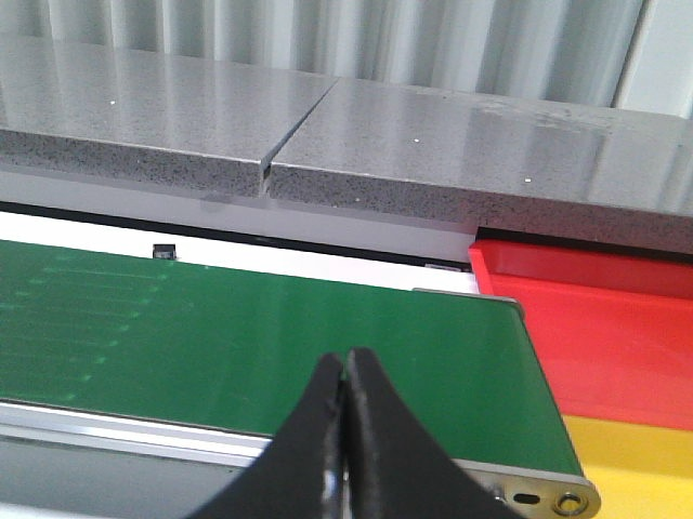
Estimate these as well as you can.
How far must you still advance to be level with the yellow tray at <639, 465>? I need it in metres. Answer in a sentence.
Projected onto the approach axis, the distance from the fingertips to the yellow tray at <639, 465> comes to 0.170 metres.
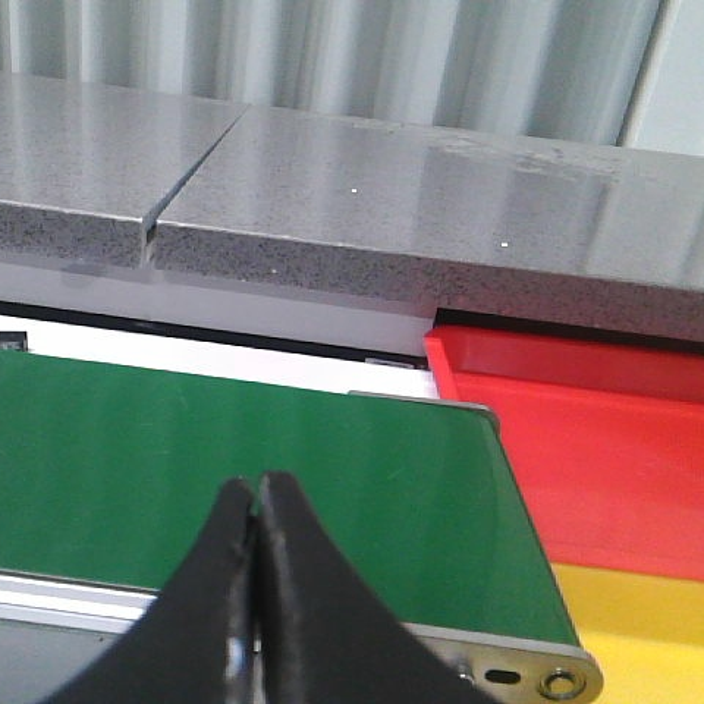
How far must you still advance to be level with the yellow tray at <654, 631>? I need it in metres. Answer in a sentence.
Projected onto the approach axis, the distance from the fingertips to the yellow tray at <654, 631> comes to 0.170 metres.
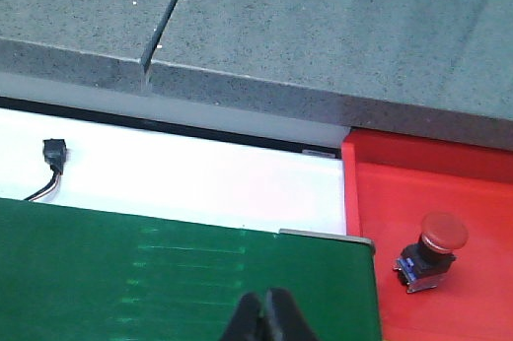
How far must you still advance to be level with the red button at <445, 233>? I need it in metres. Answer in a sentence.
Projected onto the approach axis, the distance from the fingertips to the red button at <445, 233> comes to 0.266 metres.
